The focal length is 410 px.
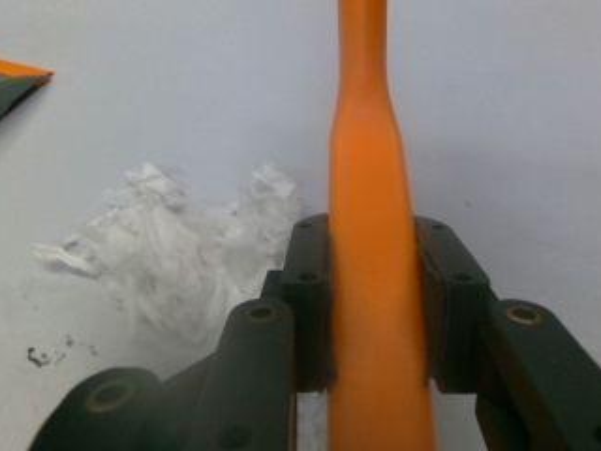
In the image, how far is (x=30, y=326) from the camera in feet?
0.600

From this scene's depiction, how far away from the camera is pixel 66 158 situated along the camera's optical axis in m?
0.234

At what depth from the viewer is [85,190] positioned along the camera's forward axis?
0.219m

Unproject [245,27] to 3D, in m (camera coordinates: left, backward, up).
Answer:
(0.036, -0.274, 0.132)

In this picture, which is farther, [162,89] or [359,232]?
[162,89]

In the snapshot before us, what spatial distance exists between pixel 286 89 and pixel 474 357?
0.197 metres

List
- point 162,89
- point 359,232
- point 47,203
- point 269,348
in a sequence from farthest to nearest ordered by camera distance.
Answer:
point 162,89 > point 47,203 > point 359,232 > point 269,348

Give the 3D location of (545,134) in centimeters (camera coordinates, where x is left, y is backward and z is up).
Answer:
(-12.1, -19.2, 4.5)

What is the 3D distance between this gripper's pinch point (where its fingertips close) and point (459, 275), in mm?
39

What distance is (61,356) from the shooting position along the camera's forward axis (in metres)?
0.173

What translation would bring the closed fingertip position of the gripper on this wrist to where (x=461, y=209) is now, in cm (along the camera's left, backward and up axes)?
(-5.4, -6.6, 1.4)

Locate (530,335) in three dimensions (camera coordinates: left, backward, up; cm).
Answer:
(-3.6, -6.0, -1.7)

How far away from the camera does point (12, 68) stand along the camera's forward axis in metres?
0.280

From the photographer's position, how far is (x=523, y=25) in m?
0.236

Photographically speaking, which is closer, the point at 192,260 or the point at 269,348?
the point at 269,348

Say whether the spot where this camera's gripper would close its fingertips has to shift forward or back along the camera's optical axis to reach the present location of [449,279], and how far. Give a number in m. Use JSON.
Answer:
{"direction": "back", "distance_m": 0.039}

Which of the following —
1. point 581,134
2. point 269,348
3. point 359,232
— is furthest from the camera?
point 581,134

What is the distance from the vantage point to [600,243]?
15.9 centimetres

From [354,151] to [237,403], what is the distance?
5.6 cm

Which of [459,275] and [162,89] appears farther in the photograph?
[162,89]

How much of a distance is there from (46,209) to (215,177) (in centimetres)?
8.7

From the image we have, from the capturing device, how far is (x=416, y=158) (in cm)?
19.6

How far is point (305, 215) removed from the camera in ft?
0.617

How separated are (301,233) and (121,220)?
0.441 feet

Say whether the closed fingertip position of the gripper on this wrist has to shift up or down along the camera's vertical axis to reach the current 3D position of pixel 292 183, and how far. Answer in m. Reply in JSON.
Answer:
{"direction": "up", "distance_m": 0.027}

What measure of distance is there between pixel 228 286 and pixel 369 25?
0.120 meters

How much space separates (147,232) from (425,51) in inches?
7.25
